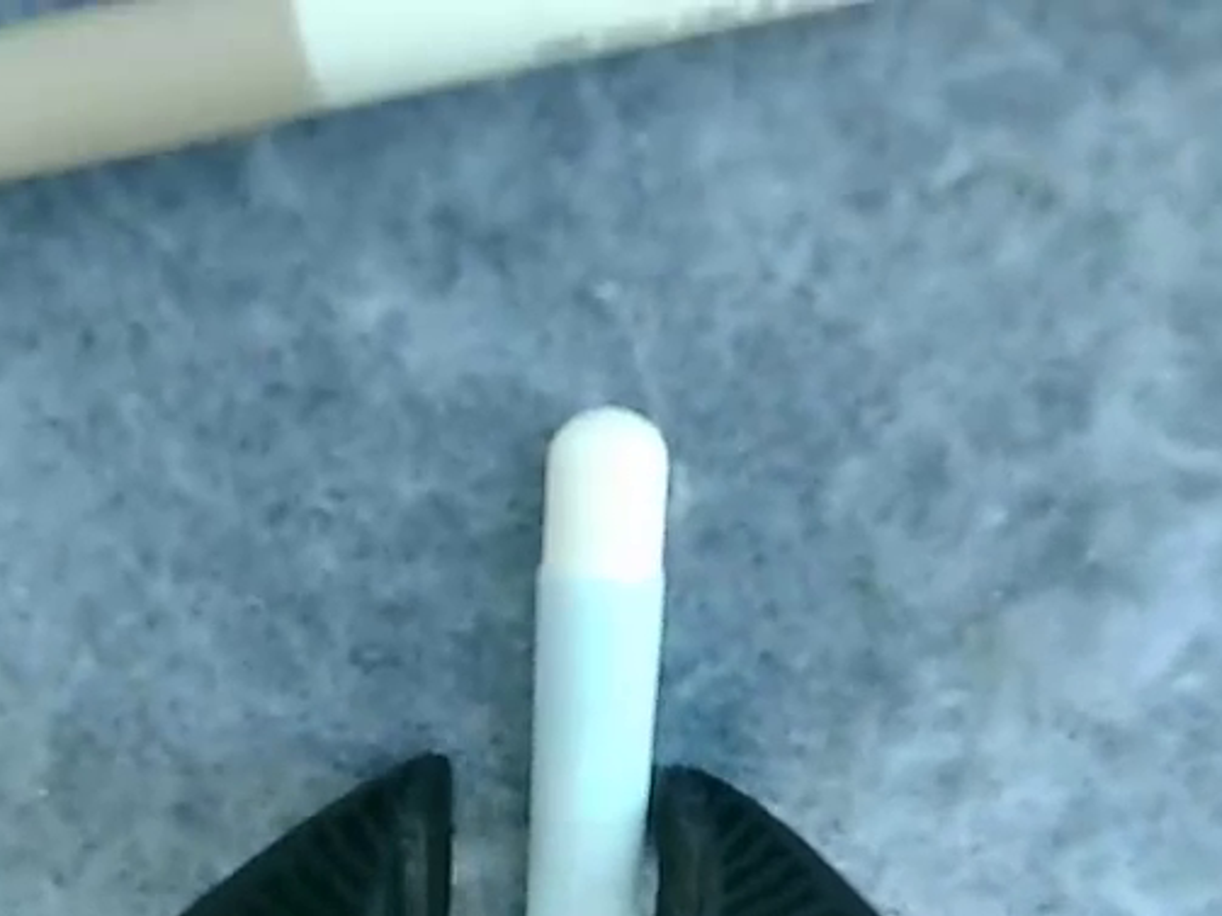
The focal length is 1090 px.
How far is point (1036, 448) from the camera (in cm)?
11.9
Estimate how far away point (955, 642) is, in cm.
12.7
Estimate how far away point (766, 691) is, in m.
0.130
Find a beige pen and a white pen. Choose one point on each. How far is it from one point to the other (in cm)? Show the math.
Beige pen: pixel (44, 98), depth ≈ 10.5 cm
White pen: pixel (598, 657), depth ≈ 12.2 cm
Gap across the image ≈ 7.6 cm
Depth gap = 12.2 - 10.5 = 1.7 cm
Distance = sqrt(gap across the image^2 + depth gap^2) = sqrt(7.6^2 + 1.7^2) = 7.8 cm
